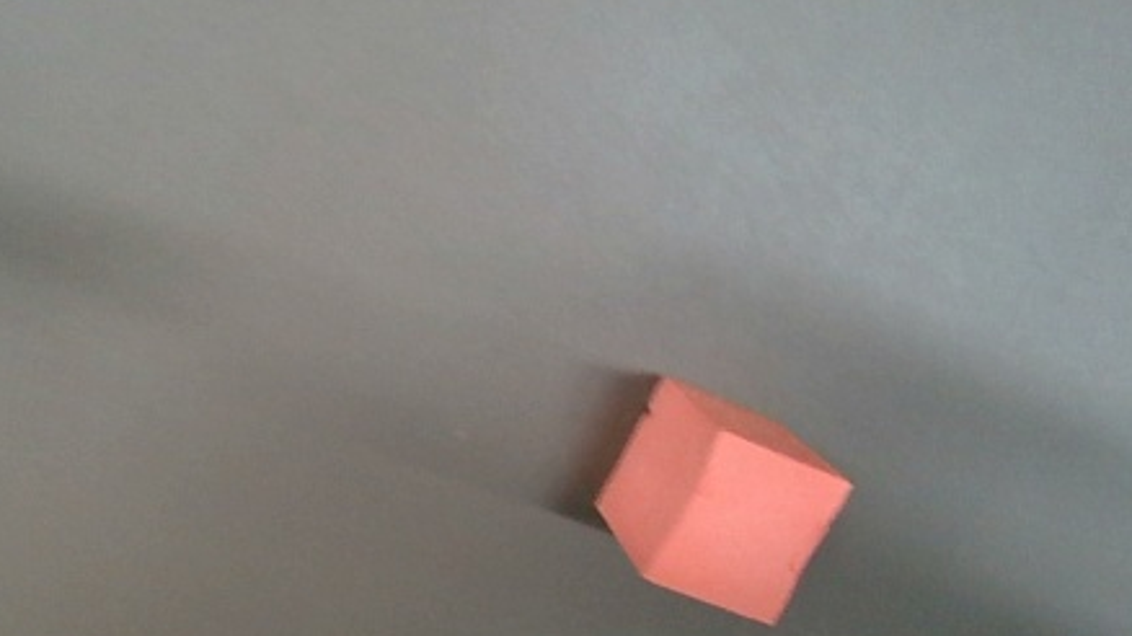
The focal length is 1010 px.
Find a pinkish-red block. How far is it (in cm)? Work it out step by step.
Pixel: (722, 505)
Endpoints: (622, 454), (813, 553)
Size in the image = √((813 − 622)² + (553 − 454)²) = 215 px
Real size ≈ 7.9 cm
Distance from the camera = focal length × real size / size in the image = 1010 × 7.9 / 215 = 37.1 cm
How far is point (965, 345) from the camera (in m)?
0.41
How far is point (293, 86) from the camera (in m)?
0.35
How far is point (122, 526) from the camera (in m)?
0.39
